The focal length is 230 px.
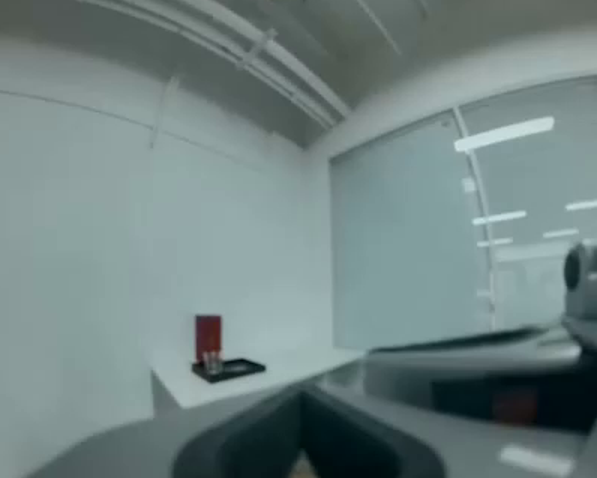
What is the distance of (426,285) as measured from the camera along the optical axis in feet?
4.11

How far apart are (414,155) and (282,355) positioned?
5.381 ft

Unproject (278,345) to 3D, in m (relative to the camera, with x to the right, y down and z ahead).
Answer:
(-0.153, 0.790, 1.555)

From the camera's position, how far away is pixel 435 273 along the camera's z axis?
1232 millimetres

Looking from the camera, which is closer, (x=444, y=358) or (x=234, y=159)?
(x=444, y=358)

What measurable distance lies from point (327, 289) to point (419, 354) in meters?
1.69

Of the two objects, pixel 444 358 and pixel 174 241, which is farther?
pixel 174 241

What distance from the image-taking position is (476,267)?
1.08m

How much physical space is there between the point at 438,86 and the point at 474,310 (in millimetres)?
1614

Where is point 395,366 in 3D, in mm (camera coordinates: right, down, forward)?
(43, 56, 85)

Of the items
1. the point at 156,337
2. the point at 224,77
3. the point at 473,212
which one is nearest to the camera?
the point at 156,337

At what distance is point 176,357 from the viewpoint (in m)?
1.05

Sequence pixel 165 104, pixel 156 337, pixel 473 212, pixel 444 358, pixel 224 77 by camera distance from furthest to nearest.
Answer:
pixel 224 77 > pixel 165 104 > pixel 473 212 > pixel 156 337 > pixel 444 358

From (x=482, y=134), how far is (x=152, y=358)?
2346 millimetres

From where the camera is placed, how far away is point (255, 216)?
1.68 metres

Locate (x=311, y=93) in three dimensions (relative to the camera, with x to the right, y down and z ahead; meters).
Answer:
(0.121, -1.426, 2.069)

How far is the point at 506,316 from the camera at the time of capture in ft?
2.96

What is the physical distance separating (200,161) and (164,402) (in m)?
1.44

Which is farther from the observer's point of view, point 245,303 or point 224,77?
point 224,77

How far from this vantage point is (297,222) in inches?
77.90

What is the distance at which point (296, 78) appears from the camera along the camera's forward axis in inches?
75.68

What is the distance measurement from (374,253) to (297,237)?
2.222 ft

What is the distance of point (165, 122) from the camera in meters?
1.30
